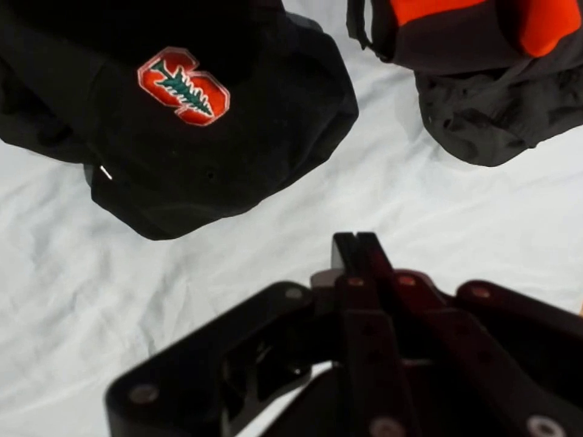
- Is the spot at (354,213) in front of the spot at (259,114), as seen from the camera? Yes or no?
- no
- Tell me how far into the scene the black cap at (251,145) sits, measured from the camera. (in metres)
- 0.285 metres
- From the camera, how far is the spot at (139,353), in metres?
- 0.503 metres
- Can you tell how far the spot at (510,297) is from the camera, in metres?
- 0.120 metres
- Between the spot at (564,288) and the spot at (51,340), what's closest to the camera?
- the spot at (51,340)
